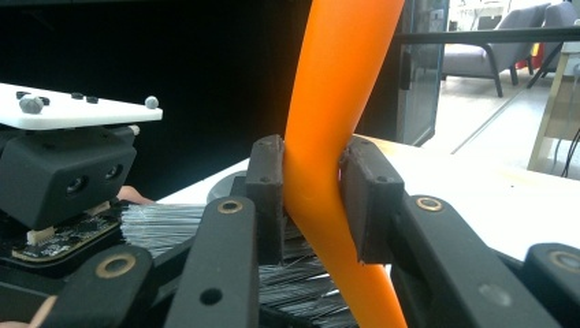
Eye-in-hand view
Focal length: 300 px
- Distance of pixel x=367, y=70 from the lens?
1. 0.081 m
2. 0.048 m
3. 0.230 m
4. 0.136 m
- 1
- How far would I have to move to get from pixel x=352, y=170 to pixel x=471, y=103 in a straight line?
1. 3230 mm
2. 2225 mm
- 1
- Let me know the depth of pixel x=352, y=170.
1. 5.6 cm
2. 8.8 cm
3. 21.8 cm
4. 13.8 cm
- 2
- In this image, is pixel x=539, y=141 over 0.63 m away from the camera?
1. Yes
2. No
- 1
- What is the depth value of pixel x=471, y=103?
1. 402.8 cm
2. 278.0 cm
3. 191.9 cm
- 2
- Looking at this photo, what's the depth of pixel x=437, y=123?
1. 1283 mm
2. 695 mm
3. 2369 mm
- 3
